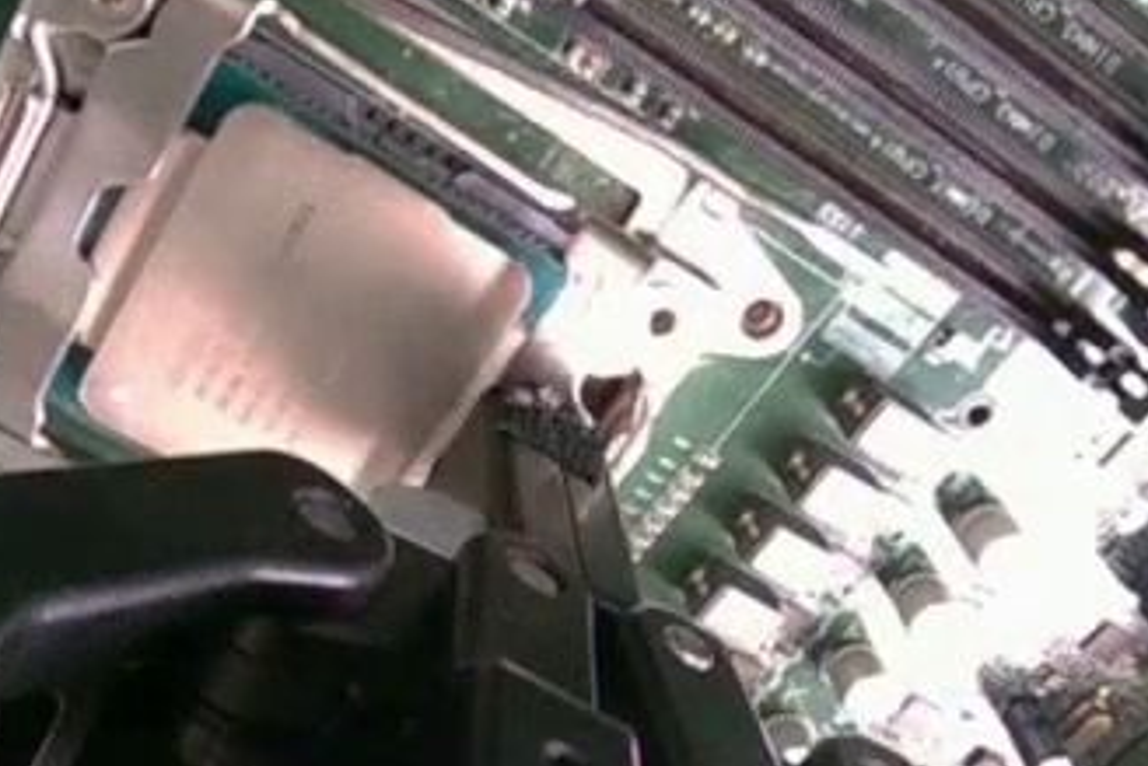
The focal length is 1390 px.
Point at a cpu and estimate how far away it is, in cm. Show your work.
Location: (302, 295)
Endpoints: (146, 243), (457, 418)
Span in the image = √((457 − 146)² + (418 − 243)²) = 357 px
Physical span ≈ 4.0 cm
Distance = focal length × physical span / span in the image = 1390 × 4.0 / 357 = 15.6 cm
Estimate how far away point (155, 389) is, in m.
0.161
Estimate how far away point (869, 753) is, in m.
0.124
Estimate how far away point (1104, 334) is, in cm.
16.0
